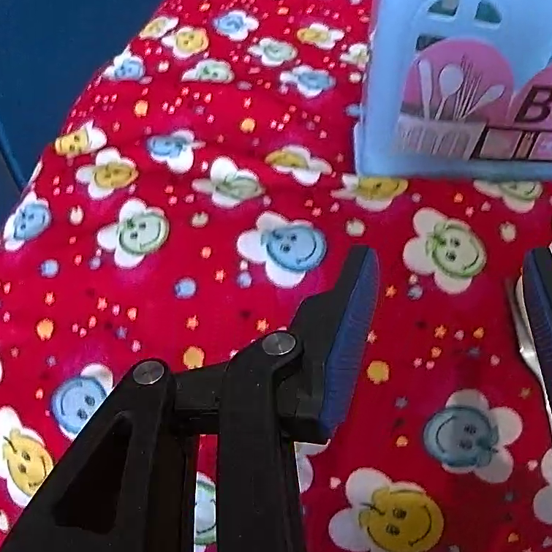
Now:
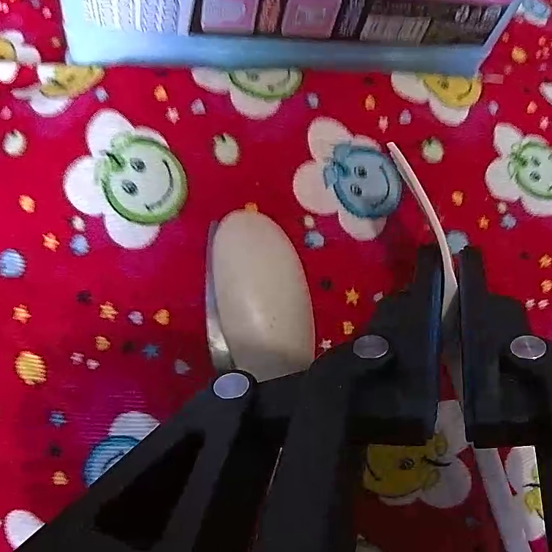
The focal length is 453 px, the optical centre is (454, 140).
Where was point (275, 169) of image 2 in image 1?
[537, 244]
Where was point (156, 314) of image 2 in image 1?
[475, 332]
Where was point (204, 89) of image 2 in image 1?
[485, 194]
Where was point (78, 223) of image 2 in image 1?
[413, 279]
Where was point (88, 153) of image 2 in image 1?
[417, 235]
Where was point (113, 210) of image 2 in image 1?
[440, 270]
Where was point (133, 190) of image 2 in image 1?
[453, 257]
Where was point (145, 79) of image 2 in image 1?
[445, 188]
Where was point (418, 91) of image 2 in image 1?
out of view
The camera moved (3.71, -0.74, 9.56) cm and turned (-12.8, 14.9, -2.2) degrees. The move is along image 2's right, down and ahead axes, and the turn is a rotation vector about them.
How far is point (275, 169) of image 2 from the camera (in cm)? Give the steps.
In image 1: (537, 244)
Lens distortion: too large to triangulate
Depth ≈ 13.2 cm
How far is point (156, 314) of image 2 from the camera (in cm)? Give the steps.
In image 1: (475, 332)
Lens distortion: too large to triangulate
Depth ≈ 9.5 cm
